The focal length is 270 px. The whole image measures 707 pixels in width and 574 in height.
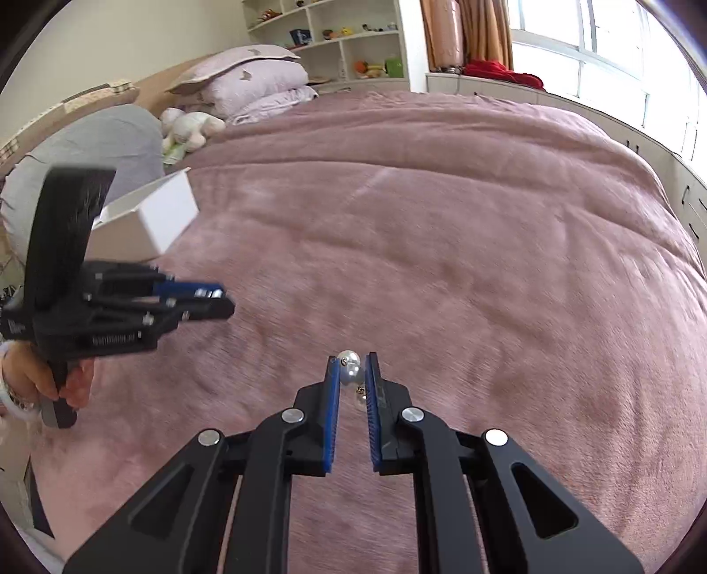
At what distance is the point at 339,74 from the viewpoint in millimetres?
1293

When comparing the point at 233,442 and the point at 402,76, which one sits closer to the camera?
the point at 233,442

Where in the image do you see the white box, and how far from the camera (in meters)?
(146, 220), 0.322 meters

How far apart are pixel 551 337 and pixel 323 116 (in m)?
0.738

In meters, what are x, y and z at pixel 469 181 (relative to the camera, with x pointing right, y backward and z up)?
(0.163, -0.332, 0.157)

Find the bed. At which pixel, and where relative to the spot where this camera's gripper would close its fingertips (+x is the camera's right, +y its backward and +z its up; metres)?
(441, 220), offset (0.094, -0.146, 0.115)

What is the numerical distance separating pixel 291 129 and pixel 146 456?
2.505ft

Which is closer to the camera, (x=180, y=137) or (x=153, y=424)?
(x=153, y=424)

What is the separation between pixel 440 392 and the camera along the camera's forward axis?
0.158 m

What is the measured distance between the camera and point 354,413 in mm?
158

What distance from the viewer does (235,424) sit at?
0.161m

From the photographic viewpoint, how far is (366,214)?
30.4cm

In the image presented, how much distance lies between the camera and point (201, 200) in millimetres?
490

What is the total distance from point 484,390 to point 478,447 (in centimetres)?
10.3

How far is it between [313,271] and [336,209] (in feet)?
0.365

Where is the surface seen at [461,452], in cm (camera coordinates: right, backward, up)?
(3.1, -6.3, -4.6)

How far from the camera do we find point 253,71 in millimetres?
865

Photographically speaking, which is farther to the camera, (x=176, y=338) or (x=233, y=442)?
(x=176, y=338)

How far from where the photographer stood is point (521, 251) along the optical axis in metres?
0.229
